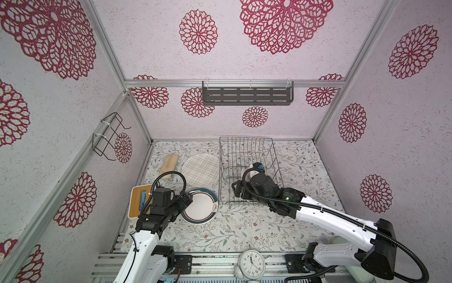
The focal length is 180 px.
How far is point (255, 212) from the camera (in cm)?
90.8
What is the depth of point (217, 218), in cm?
88.8
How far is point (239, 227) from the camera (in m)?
0.863
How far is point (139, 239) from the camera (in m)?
0.509
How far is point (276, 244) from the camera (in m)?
0.815
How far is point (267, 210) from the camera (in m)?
0.917
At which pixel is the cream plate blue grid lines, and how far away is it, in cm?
(199, 170), 107.3 cm
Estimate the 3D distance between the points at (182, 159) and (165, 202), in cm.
53.1
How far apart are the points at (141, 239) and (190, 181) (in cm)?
52.7
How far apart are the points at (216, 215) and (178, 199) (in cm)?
25.5
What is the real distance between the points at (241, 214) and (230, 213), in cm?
5.7
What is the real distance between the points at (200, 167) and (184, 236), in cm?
40.3
